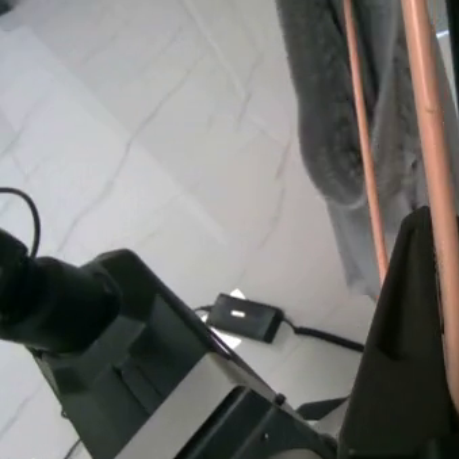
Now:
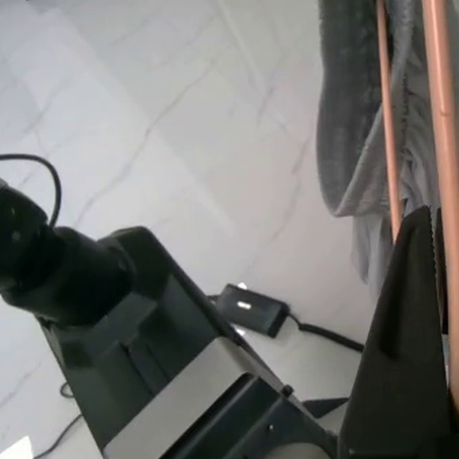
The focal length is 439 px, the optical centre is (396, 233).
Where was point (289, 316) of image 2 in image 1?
[283, 320]
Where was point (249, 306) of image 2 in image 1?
[243, 314]
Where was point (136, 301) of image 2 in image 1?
[124, 324]
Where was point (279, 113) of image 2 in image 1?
[259, 118]
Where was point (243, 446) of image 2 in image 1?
[239, 456]
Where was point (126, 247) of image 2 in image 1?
[110, 270]
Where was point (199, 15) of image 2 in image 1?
[171, 24]
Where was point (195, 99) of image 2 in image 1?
[173, 110]
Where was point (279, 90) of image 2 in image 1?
[257, 94]
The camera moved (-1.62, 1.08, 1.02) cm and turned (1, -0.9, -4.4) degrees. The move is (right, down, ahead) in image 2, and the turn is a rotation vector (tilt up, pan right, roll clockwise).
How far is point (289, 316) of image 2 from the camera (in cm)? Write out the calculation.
Match in image 1: (283, 320)
Lens distortion: small
Corrected for the turn = (283, 320) rotated by (-1, 0.9, 4.4) degrees = (283, 319)
Shift in x = 283 − 289 = -6 px, too small to triangulate
Estimated depth ≈ 120.5 cm
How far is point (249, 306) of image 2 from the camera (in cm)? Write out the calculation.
Match in image 1: (243, 314)
Lens distortion: small
Corrected for the turn = (243, 314) rotated by (-1, 0.9, 4.4) degrees = (244, 310)
Shift in x = 244 − 249 = -5 px, too small to triangulate
Estimated depth ≈ 120.3 cm
